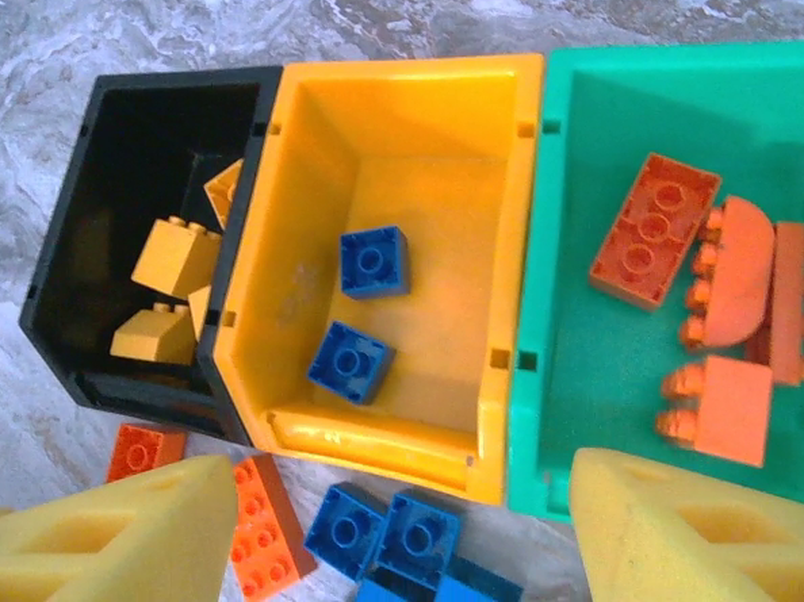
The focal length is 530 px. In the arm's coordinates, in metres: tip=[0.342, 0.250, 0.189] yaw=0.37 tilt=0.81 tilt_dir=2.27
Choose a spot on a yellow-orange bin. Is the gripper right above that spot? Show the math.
Yellow-orange bin: pixel (395, 88)
Going straight down, the gripper lands at: (502, 461)
Error right in the image ≈ -0.030 m
Error up in the image ≈ 0.158 m
Image right, in the arm's axes = (cos(yaw), sin(yaw)) = (cos(0.37), sin(0.37)) = (0.932, 0.362)
Image up, in the arm's axes = (-sin(yaw), cos(yaw)) = (-0.362, 0.932)
Move = error right × image right + error up × image up = -0.030 × (0.932, 0.362) + 0.158 × (-0.362, 0.932) = (-0.085, 0.136) m
New position = tip + move = (0.342, 0.250) + (-0.085, 0.136) = (0.257, 0.386) m
Length of the move = √((-0.085)² + 0.136²) = 0.160 m
Lined up (within 0.02 m)? 0.160 ≥ 0.02, so no
